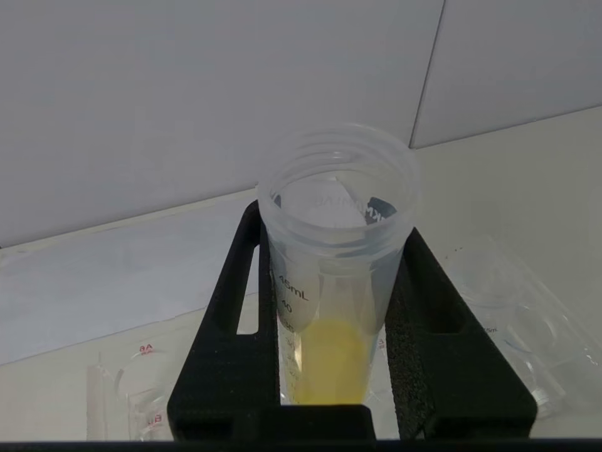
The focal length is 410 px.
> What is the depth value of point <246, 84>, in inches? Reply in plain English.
Looks like 12.6 in.
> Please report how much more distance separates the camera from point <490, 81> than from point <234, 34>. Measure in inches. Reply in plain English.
by 4.9 in
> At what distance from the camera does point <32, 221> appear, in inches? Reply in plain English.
I'd say 13.2 in.
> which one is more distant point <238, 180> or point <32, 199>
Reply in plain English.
Point <238, 180>, by depth.
